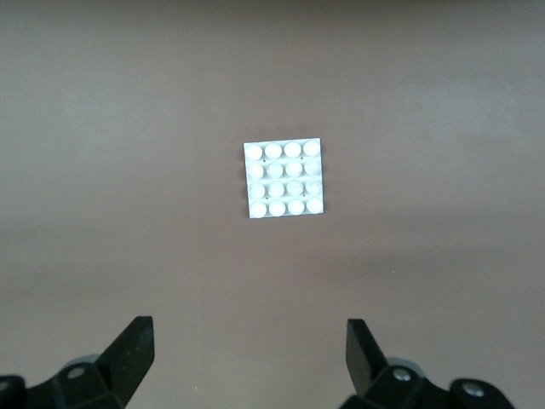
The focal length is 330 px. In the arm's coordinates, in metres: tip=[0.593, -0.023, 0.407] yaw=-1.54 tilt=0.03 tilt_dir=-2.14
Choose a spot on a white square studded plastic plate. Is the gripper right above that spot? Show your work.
White square studded plastic plate: pixel (283, 168)
Going straight down, the gripper lands at: (260, 210)
Offset right in the image ≈ 0.038 m
Offset up in the image ≈ 0.070 m
Image right, in the arm's axes = (cos(yaw), sin(yaw)) = (cos(-1.54), sin(-1.54)) = (0.031, -1.000)
Image up, in the arm's axes = (-sin(yaw), cos(yaw)) = (1.000, 0.031)
Move = offset right × image right + offset up × image up = 0.038 × (0.031, -1.000) + 0.070 × (1.000, 0.031) = (0.071, -0.036) m
Target = tip + move = (0.593, -0.023) + (0.071, -0.036) = (0.664, -0.059) m
Length of the move = √(0.071² + (-0.036)²) = 0.080 m
Lined up (within 0.02 m)? 0.080 ≥ 0.02, so no
